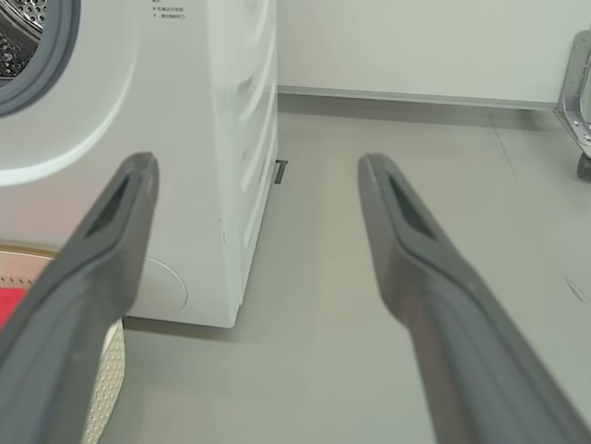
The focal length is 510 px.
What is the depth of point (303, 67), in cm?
108.7
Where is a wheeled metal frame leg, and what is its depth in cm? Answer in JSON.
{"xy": [584, 131], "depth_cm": 94.5}
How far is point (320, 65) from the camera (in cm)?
107.7
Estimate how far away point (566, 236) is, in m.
0.781
